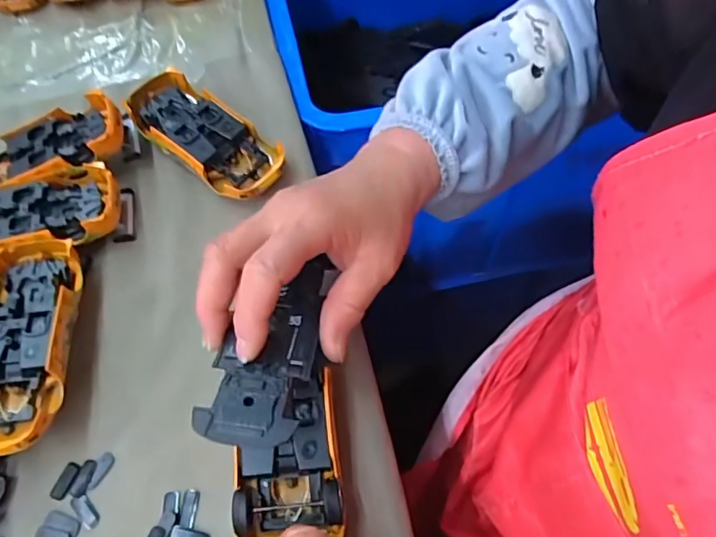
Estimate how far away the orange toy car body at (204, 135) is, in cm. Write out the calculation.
Edges: (138, 87), (272, 186)
Actual size ≈ 12.4 cm
Size in the image = √((272 − 138)² + (186 − 87)²) = 167 px
Focal length ≈ 530 px
Distance = focal length × actual size / size in the image = 530 × 12.4 / 167 = 39.4 cm
